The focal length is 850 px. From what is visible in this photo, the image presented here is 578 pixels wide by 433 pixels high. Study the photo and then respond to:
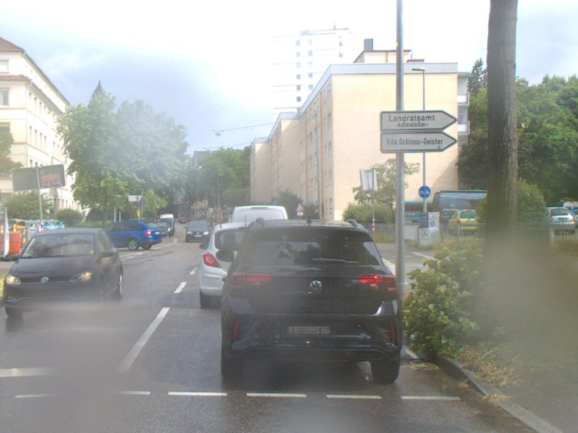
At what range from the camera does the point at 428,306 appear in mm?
9869

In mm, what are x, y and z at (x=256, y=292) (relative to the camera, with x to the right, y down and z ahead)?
(-306, 674, 7922)

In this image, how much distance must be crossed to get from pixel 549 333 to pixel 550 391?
6.62ft

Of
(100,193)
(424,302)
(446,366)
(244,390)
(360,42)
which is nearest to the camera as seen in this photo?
(244,390)

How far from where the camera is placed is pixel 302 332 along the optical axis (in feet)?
25.8

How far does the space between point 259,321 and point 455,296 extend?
2.90 meters

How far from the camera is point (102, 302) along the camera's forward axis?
47.6ft

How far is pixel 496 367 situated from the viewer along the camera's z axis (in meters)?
8.60

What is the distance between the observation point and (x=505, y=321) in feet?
31.4

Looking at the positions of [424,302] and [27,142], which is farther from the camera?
[27,142]

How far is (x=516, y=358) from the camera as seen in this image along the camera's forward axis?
28.5ft

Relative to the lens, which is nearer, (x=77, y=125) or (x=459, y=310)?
(x=459, y=310)

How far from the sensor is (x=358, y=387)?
7.91 meters

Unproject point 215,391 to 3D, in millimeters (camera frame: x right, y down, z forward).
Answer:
(-679, 1530, 7792)

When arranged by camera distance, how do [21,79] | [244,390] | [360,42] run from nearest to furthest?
[244,390], [360,42], [21,79]

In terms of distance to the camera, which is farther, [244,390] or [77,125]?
[77,125]

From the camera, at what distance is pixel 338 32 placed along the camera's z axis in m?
15.8

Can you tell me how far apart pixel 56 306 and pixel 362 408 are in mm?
8101

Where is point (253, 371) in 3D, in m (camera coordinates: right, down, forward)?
(-0.33, 1.37, 7.88)

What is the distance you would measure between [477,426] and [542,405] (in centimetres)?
241

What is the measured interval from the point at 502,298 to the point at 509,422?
4.27 ft

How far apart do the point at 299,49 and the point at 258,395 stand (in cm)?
921

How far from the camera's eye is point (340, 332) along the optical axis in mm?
7829
